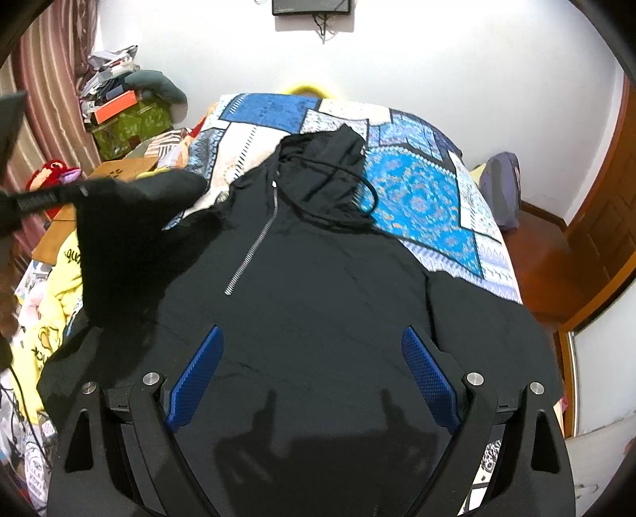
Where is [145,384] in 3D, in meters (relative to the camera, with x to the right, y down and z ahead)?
(-0.057, 0.042, 0.063)

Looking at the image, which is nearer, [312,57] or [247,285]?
[247,285]

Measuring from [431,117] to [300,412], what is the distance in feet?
4.67

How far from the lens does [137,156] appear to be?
0.80 metres

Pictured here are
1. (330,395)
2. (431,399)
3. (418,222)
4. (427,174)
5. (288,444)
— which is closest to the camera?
(431,399)

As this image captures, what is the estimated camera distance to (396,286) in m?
0.27

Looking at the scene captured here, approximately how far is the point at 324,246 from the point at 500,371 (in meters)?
0.26

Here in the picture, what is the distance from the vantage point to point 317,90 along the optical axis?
42.24 inches

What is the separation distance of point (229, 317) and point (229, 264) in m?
0.07

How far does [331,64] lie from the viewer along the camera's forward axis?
96.0 cm

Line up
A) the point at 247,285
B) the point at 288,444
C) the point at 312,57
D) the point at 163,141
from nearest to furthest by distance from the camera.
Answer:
the point at 288,444
the point at 247,285
the point at 163,141
the point at 312,57

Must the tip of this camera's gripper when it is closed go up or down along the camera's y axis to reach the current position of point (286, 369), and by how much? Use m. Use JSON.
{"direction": "down", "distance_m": 0.059}

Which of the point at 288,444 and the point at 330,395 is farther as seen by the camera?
the point at 330,395

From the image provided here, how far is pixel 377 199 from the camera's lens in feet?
1.00

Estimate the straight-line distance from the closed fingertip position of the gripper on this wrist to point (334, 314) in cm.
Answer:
11.5

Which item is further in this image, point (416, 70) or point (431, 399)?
point (416, 70)

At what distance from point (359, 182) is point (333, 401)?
0.26 metres

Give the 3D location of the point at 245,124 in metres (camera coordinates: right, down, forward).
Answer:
(-0.155, -0.326, 0.497)

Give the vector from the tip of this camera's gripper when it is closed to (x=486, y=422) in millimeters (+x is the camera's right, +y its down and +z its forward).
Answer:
(51, 11, -83)

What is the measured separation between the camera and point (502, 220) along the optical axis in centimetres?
99.4

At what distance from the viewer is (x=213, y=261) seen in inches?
11.27

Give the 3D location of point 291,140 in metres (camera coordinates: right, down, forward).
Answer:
(-0.039, -0.256, 0.467)

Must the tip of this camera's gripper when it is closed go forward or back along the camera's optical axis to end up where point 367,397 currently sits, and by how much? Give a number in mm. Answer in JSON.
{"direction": "forward", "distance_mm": 60}

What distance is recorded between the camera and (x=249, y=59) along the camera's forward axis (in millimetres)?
984

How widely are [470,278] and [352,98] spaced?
1199 mm

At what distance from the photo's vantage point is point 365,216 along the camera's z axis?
12.45 inches

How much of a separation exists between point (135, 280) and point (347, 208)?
0.30 metres
